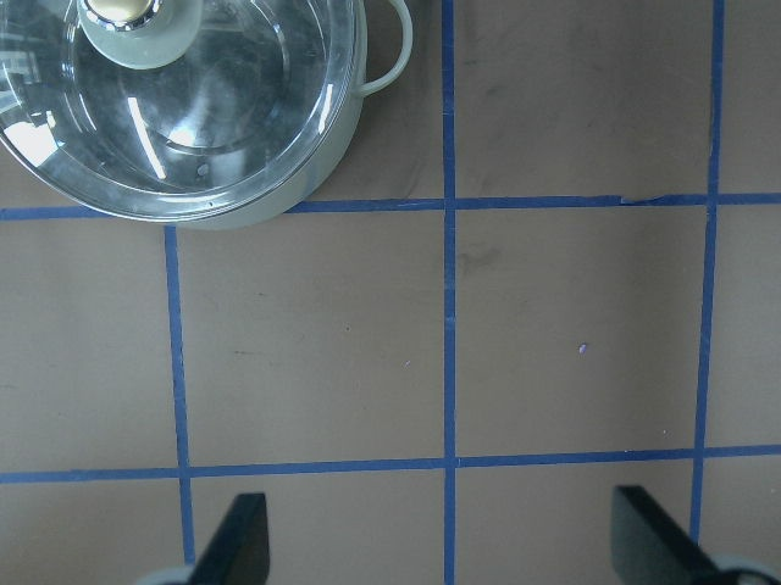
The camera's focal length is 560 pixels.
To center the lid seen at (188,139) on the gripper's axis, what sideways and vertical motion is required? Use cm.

left by 15.1cm and up by 14.1cm

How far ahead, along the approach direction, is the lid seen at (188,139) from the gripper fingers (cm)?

23.6cm

